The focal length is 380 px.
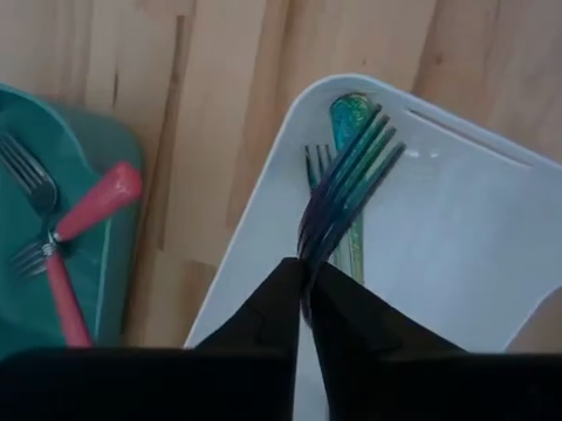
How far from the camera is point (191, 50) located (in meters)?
0.235

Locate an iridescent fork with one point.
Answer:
[349, 176]

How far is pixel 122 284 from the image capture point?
26.0 centimetres

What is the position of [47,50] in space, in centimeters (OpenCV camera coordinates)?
(-15.9, -10.8, 25.3)

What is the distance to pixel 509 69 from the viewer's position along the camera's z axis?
8.10 inches

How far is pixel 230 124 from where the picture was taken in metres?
0.241

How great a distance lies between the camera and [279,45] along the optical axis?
22.5 centimetres

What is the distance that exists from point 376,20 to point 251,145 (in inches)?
3.99

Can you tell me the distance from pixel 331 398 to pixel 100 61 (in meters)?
0.253

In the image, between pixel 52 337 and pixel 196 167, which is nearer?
pixel 196 167

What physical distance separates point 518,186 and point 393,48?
106 mm

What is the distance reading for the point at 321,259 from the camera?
4.08 inches

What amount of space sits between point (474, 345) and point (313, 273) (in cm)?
19.4

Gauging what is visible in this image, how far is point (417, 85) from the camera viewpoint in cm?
21.6

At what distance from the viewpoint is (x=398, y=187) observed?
0.227 m

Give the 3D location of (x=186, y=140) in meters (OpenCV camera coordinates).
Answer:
(-0.062, -0.046, 0.248)

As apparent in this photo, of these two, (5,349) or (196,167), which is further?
(5,349)

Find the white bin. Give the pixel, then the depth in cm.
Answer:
[507,234], 22.3 cm

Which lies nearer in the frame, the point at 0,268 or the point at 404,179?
the point at 404,179
